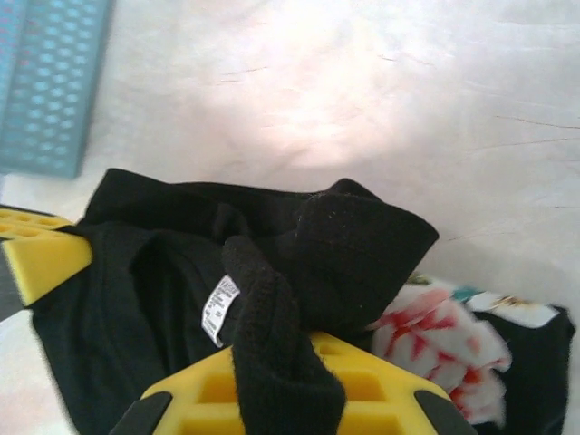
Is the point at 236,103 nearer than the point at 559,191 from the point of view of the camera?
No

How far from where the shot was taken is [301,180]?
223 mm

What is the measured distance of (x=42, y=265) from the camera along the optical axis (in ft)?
0.588

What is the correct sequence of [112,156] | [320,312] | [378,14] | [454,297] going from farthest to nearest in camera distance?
[112,156] > [378,14] > [454,297] > [320,312]

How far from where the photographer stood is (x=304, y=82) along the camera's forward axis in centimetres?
23.2

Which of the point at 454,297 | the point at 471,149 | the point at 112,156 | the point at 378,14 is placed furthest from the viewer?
the point at 112,156

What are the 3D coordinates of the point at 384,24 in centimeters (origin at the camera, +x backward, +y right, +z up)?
(-20.3, 5.7, 11.2)

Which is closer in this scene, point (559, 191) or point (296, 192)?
point (559, 191)

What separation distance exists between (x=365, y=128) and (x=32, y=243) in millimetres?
185

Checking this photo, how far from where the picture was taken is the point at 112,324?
185 mm

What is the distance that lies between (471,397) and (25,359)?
0.504 metres

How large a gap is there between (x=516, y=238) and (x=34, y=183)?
562mm

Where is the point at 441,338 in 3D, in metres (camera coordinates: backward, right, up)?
(-0.130, 0.058, -0.044)

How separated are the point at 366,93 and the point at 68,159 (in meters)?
0.348

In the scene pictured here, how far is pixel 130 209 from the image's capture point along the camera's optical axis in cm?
20.4

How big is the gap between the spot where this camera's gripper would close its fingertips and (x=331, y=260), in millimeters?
27

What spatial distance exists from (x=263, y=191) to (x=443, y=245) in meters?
0.107

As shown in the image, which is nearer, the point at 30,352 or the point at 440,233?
the point at 440,233

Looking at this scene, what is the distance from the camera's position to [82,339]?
19.2cm

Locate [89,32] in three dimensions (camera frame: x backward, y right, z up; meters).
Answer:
(-0.398, -0.222, 0.211)

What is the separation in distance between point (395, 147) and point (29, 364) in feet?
1.591

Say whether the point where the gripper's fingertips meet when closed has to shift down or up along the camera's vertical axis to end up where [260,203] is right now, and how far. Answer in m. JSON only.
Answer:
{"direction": "up", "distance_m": 0.044}

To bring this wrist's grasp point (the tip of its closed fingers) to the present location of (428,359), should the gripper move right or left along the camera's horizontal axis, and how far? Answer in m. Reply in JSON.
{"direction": "right", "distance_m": 0.051}

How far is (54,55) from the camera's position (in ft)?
1.221

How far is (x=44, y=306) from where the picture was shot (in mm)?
188

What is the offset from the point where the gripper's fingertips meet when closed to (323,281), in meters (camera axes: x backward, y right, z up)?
(-0.003, 0.009, 0.018)

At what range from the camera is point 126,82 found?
374 mm
